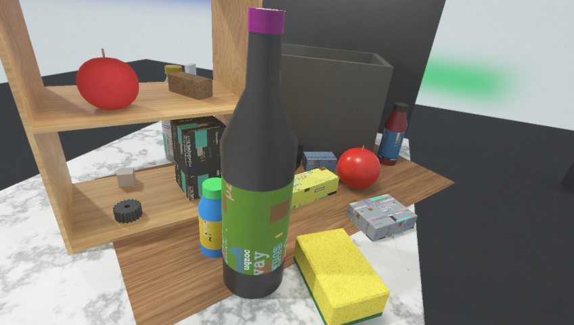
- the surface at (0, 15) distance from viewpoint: 27.5cm
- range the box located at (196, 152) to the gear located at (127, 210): 12.8cm
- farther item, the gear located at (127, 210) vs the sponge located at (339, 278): the gear
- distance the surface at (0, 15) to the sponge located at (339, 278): 42.4cm
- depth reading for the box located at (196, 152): 46.0cm
